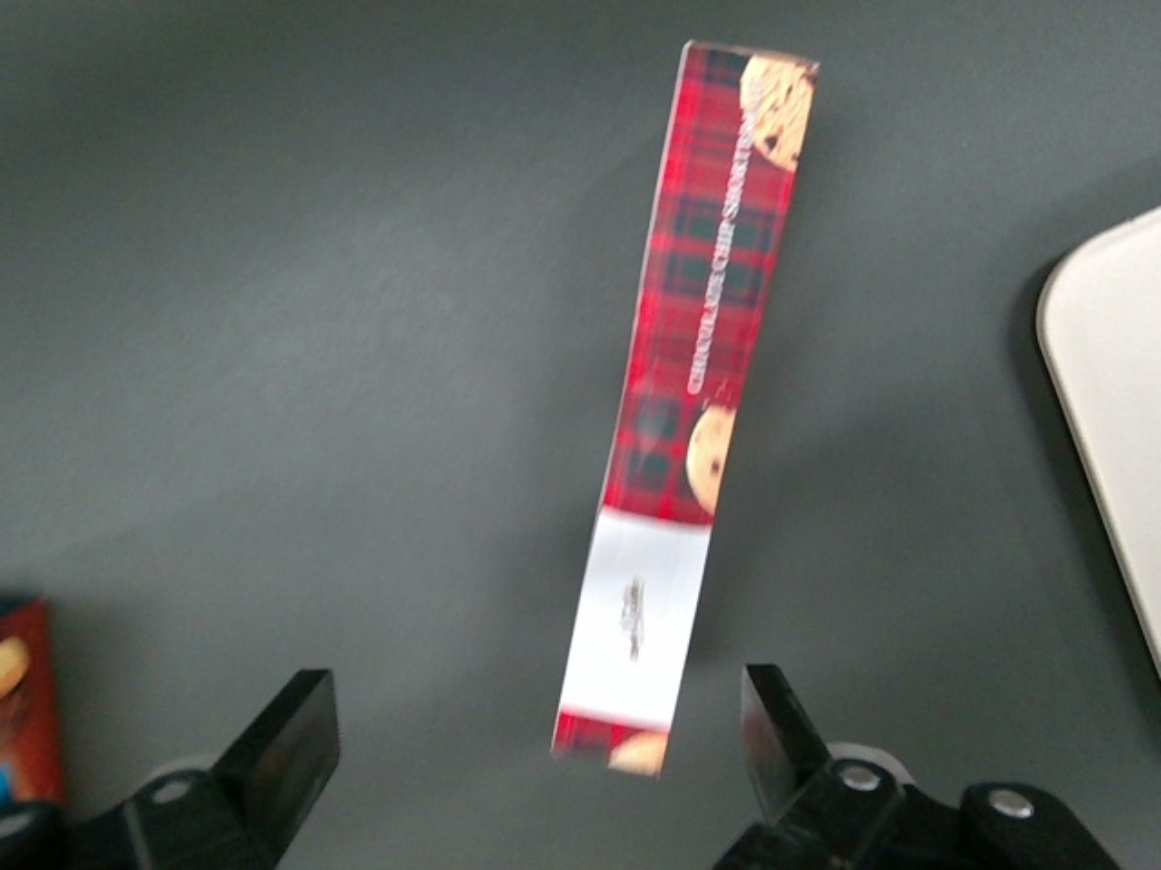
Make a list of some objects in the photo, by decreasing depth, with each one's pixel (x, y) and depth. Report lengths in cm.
white plastic tray: [1100, 310]; 28.8 cm
red plaid cookie box: [739, 116]; 19.9 cm

